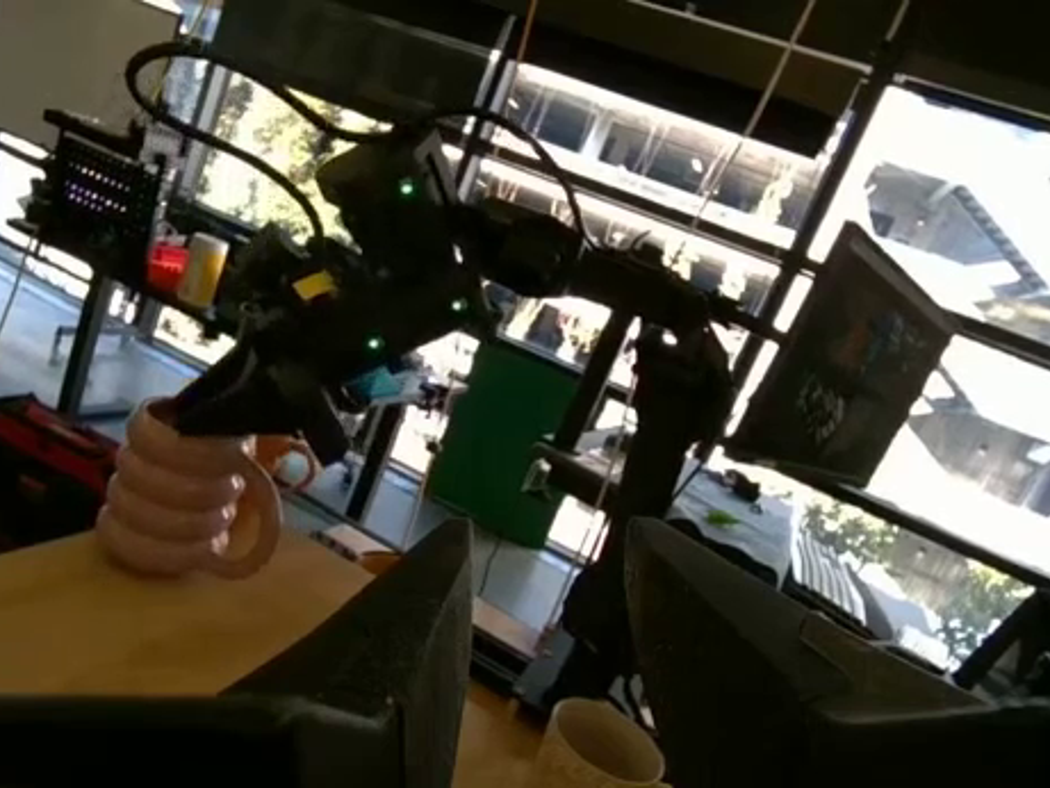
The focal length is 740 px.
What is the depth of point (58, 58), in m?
4.17
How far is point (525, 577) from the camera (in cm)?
326.6
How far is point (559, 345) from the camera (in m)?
3.49
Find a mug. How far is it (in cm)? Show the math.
Pixel: (190, 504)
Endpoints: (116, 473), (281, 526)
Span in pixels = √((281 − 116)² + (526 − 473)²) = 173 px
Physical span ≈ 11.7 cm
Depth = focal length × physical span / span in pixels = 740 × 11.7 / 173 = 50.0 cm
